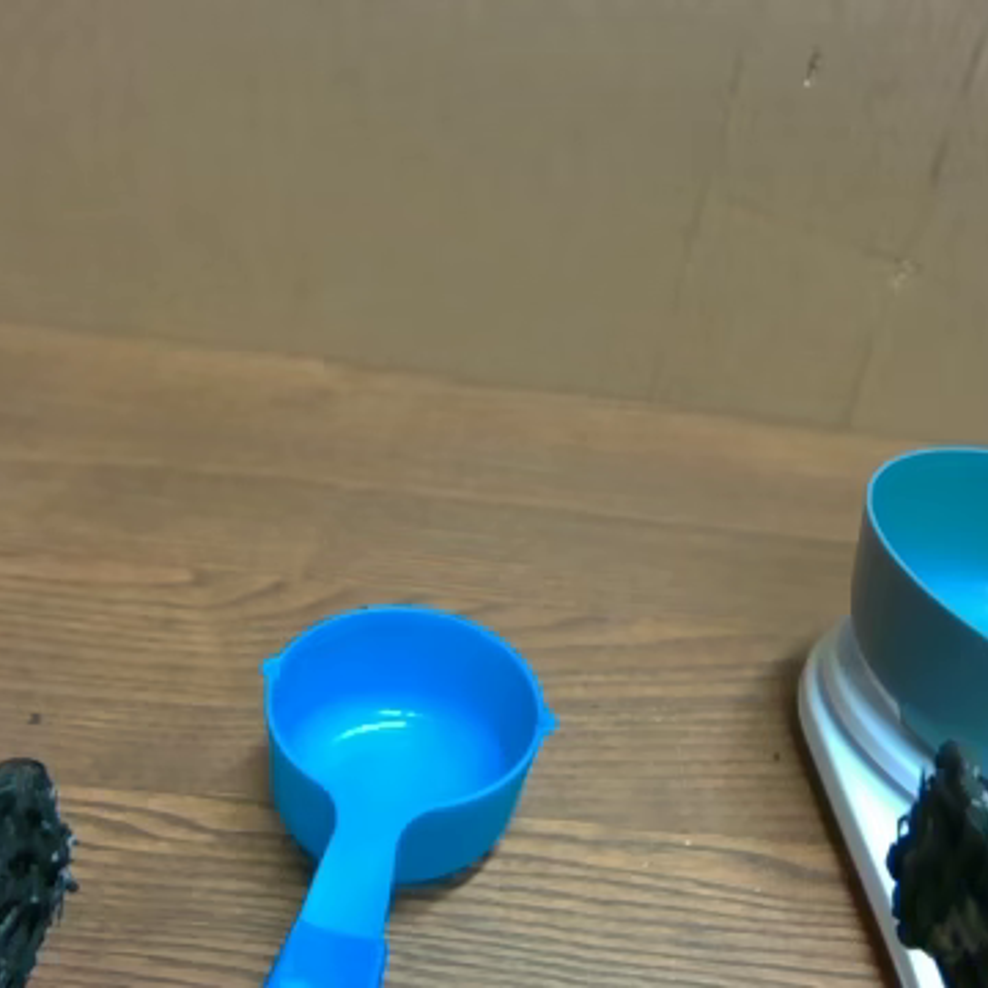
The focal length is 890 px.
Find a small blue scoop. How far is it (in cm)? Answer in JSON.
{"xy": [410, 723], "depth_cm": 31.8}
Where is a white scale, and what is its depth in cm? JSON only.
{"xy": [868, 756], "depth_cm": 31.7}
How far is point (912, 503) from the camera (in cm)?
36.0
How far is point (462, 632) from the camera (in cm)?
31.1
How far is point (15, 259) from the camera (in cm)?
57.8
